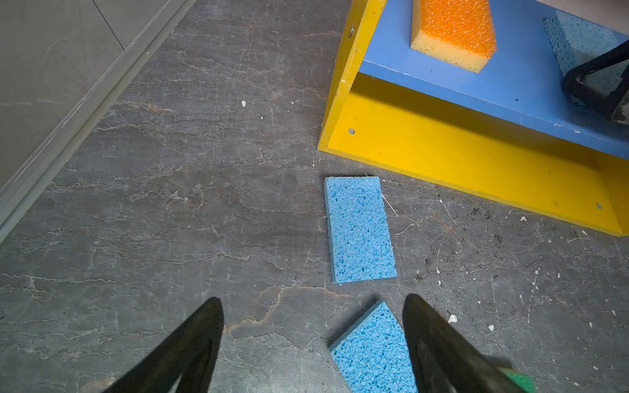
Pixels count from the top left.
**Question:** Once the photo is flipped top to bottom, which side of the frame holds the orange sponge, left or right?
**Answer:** Right.

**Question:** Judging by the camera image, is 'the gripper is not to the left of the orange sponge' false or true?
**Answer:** False.

